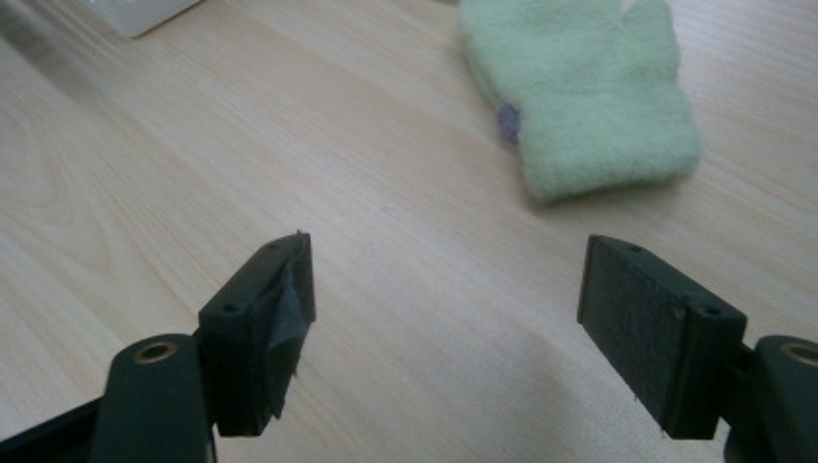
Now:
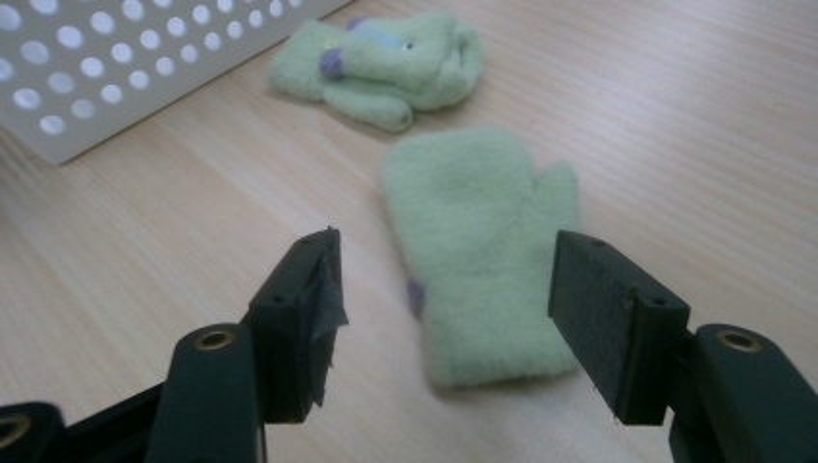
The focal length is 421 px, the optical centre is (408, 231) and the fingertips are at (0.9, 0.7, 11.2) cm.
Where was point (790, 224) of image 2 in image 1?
out of view
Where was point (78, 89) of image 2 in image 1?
out of view
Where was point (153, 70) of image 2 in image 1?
out of view
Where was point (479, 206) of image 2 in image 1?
[569, 37]
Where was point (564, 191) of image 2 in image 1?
[657, 19]
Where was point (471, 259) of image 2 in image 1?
[566, 79]
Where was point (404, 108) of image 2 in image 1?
out of view
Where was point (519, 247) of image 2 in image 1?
[614, 71]
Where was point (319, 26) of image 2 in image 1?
out of view
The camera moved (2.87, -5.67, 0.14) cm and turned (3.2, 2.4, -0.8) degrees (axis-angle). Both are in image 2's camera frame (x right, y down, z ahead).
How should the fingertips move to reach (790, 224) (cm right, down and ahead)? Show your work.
In image 1: out of view, so can't triangulate
Depth by eye ~ 18.6 cm
Right of the camera ~ 17.1 cm
Down from the camera ~ -0.3 cm
From the fingertips = (right, down, depth) - fingertips = (17.1, -0.3, 18.6) - (0.9, 0.7, 11.2) = (16.2, -1.0, 7.4) cm
Between the fingers? no
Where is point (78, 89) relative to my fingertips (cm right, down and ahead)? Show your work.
In image 1: out of view, so can't triangulate
Depth by eye ~ 19.8 cm
Right of the camera ~ -15.7 cm
Down from the camera ~ -6.7 cm
From the fingertips = (right, down, depth) - fingertips = (-15.7, -6.7, 19.8) - (0.9, 0.7, 11.2) = (-16.6, -7.4, 8.6) cm
Between the fingers? no
